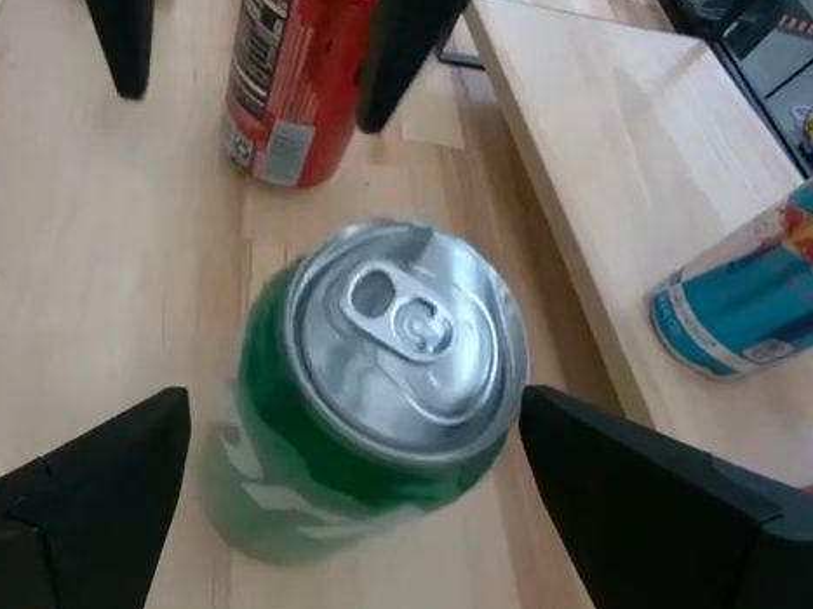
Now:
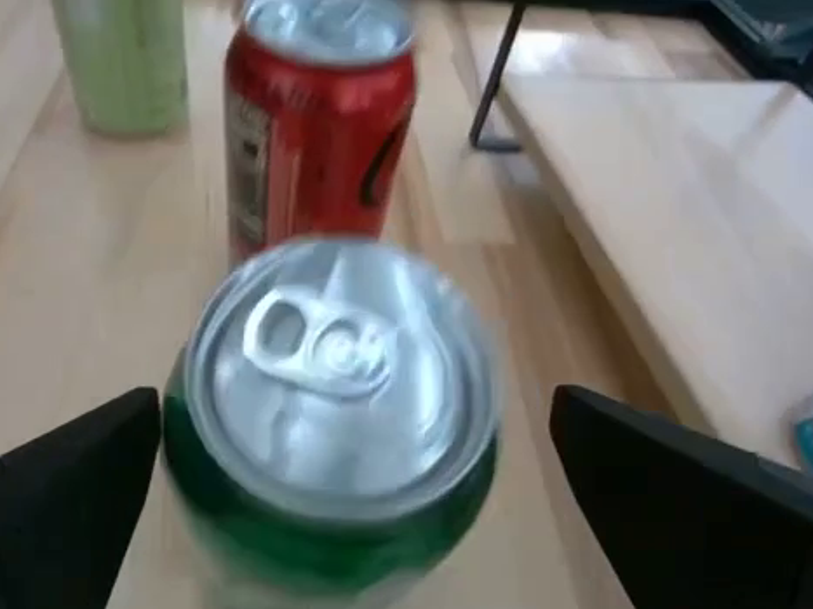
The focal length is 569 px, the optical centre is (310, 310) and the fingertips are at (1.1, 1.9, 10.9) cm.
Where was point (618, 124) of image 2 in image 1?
[564, 54]
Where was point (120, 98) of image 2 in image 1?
out of view
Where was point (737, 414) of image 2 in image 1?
[617, 293]
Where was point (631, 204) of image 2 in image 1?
[566, 125]
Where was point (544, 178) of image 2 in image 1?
[499, 95]
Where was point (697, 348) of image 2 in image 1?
[598, 243]
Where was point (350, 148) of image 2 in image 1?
[356, 29]
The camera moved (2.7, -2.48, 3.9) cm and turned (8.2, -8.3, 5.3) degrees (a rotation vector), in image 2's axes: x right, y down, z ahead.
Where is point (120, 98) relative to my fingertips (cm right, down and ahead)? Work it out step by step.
Same point in image 1: out of view, so can't triangulate
Depth by eye ≈ 30.4 cm
Right of the camera = (x − centre x) × depth ÷ focal length = (120 − 310) × 30.4 ÷ 569 = -10.2 cm
Down from the camera = (y − centre y) × depth ÷ focal length = (98 − 310) × 30.4 ÷ 569 = -11.3 cm
From the fingertips = (right, down, depth) − fingertips = (-10.2, -11.3, 30.4) − (1.1, 1.9, 10.9) = (-11.3, -13.2, 19.5) cm
Between the fingers? no
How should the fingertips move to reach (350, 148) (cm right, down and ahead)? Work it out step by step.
Same point in image 1: (356, 29)
Lens distortion: small
Corrected for the turn = (356, 29) rotated by (-8.2, 8.3, -5.3) degrees = (414, 114)
Disparity in x = 414 − 350 = 64 px
Pixels from centre = 414 − 310 = 104 px
Depth = (focal length × move right − pixels from centre × move ahead) ÷ disparity = (569 × 2.7 − 104 × 3.9) ÷ 64 = (1536.3 − 405.6) ÷ 64 = 1130.7 ÷ 64 = 17.7 cm
Right of the camera = (x − centre x) × depth ÷ focal length = (350 − 310) × 17.7 ÷ 569 = 1.2 cm
Down from the camera = (y − centre y) × depth ÷ focal length = (148 − 310) × 17.7 ÷ 569 = -5.0 cm
From the fingertips = (right, down, depth) − fingertips = (1.2, -5.0, 17.7) − (1.1, 1.9, 10.9) = (0.1, -6.9, 6.8) cm
Between the fingers? no
